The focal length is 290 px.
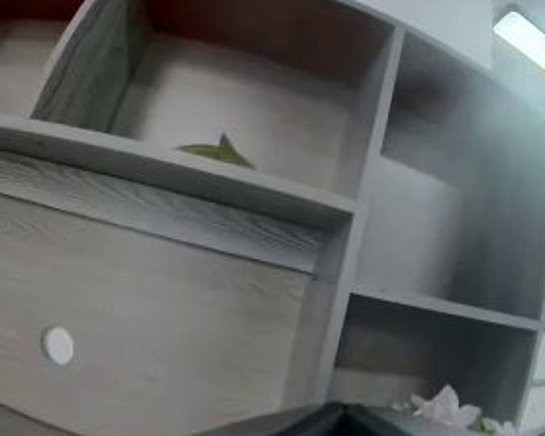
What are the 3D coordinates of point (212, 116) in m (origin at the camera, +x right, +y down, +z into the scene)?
(-0.082, -0.135, 0.401)

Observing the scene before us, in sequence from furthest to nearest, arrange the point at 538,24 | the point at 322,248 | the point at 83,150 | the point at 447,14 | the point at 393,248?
the point at 538,24 → the point at 447,14 → the point at 393,248 → the point at 322,248 → the point at 83,150

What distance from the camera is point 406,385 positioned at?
1.174ft

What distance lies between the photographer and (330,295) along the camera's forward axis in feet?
0.822

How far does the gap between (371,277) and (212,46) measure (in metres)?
0.399

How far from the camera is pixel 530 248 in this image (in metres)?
0.293

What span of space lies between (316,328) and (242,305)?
12.5cm

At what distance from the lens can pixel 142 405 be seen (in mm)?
330

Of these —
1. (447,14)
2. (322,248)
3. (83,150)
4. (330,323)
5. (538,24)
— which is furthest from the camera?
(538,24)

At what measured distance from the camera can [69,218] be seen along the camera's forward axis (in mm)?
363

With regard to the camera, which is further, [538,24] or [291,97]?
[538,24]

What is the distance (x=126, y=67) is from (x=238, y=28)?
6.05 inches

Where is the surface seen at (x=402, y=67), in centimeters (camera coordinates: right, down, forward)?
(15.8, -19.9, 34.3)

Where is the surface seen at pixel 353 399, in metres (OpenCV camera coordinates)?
(0.105, 0.251, 0.350)

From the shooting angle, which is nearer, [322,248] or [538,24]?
[322,248]

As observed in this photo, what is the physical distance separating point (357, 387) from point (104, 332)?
1.124 feet

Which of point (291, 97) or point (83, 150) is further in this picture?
point (291, 97)

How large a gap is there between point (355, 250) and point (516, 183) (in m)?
0.319

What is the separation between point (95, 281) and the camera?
0.354 metres

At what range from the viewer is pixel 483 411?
27.7cm

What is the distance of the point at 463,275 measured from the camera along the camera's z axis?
39.1cm

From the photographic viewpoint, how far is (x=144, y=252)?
363mm

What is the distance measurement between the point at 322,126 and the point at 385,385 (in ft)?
1.252
